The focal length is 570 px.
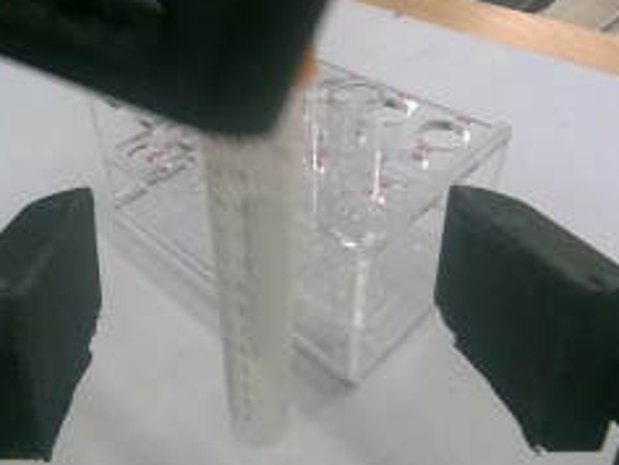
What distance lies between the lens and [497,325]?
9.1 cm

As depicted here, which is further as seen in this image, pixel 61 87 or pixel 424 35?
pixel 424 35

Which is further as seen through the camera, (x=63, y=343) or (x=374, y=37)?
(x=374, y=37)

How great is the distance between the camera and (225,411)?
0.662ft

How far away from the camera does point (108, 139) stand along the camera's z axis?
0.248 meters

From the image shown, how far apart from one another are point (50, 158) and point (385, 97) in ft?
0.648

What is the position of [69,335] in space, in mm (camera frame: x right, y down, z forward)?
(-36, 15, 81)

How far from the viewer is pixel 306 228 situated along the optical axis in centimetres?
18.1

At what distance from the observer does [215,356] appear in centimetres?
21.8

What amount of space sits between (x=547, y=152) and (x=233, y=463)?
9.07 inches

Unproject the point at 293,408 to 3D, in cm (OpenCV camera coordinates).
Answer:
(-0.6, 6.3, 20.4)

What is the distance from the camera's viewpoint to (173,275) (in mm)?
248

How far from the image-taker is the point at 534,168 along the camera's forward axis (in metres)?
0.308

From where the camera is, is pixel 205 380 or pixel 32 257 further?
pixel 205 380

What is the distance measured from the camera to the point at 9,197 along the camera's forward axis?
0.933 feet

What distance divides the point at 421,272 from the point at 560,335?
0.158 m

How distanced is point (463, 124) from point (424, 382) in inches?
3.70
